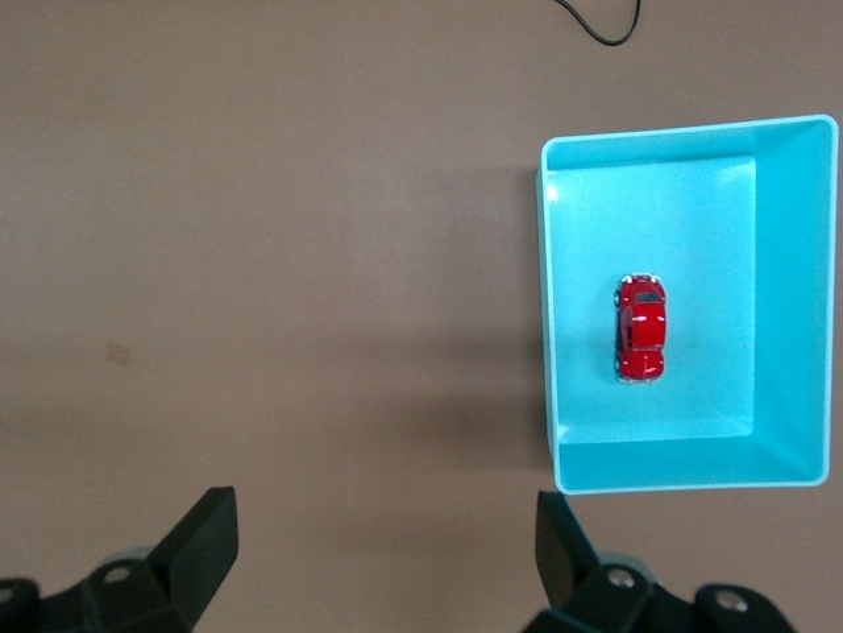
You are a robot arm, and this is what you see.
Please say if the red beetle toy is on the left or right of the tool.
Answer: right
How far forward until the jaws are level with the red beetle toy, in centimetres? Leave out the unit.
Answer: 35.0
Where does the red beetle toy lie vertically with respect to the gripper's line of approach, according to the wrist camera, in centimetres? Leave out the unit. Positive means down.
Answer: -4.1
